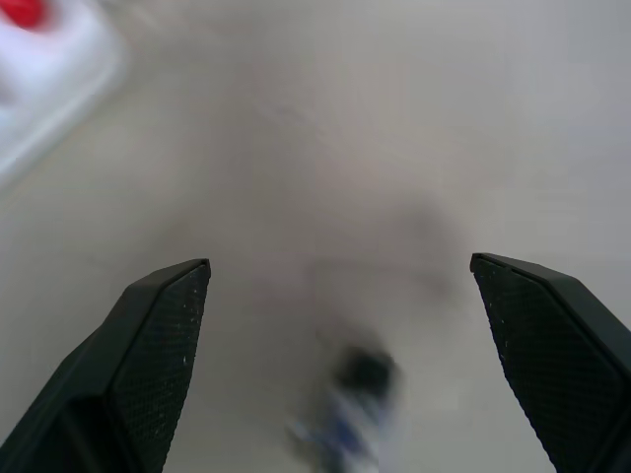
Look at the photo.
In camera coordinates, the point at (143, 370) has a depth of 63 mm.
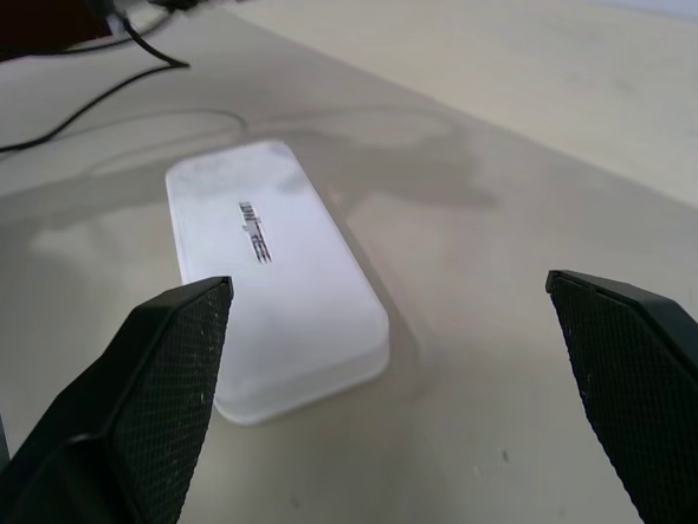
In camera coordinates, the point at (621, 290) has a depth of 80 mm.
